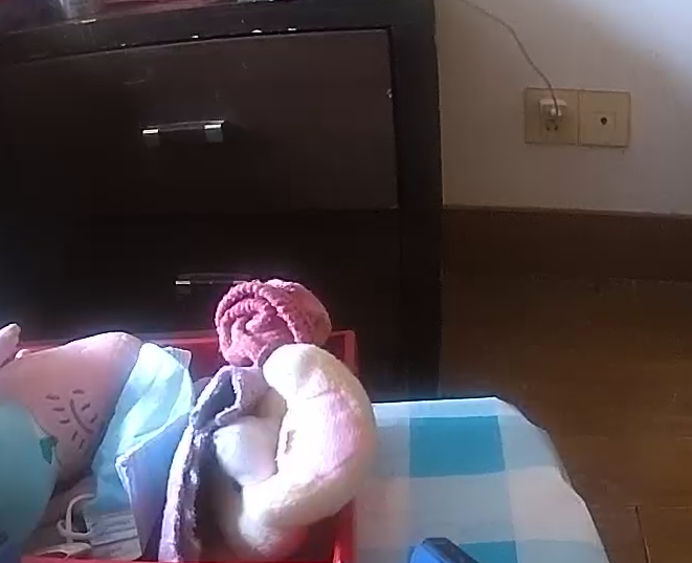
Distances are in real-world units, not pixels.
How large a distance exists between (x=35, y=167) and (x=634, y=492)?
2.537ft

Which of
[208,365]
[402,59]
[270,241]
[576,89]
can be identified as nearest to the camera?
[208,365]

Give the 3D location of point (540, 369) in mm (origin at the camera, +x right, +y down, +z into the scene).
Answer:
(259, 110, 1007)

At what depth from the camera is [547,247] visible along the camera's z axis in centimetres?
123.9

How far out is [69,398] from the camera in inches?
14.55

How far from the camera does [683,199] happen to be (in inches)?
46.90

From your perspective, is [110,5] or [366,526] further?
[110,5]

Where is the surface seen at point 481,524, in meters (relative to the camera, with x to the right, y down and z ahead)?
(0.072, 0.122, 0.384)

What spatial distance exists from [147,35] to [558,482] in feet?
2.061

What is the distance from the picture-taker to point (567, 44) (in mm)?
1124

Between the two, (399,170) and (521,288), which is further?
(521,288)

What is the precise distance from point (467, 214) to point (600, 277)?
0.244 meters

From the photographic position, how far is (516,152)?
1.200 m

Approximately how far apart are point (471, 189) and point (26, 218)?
67.9cm

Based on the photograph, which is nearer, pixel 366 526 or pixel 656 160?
pixel 366 526

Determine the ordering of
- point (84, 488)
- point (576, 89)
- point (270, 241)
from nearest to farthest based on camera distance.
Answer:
1. point (84, 488)
2. point (270, 241)
3. point (576, 89)

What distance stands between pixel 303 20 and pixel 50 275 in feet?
1.464

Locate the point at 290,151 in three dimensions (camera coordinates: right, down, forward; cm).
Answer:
(-5.7, -13.8, 82.3)

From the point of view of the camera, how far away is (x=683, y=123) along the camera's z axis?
44.91 inches

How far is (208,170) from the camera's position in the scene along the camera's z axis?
0.843 m

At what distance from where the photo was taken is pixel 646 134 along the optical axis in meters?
1.158

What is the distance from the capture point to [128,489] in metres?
0.329

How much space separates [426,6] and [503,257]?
0.579 metres
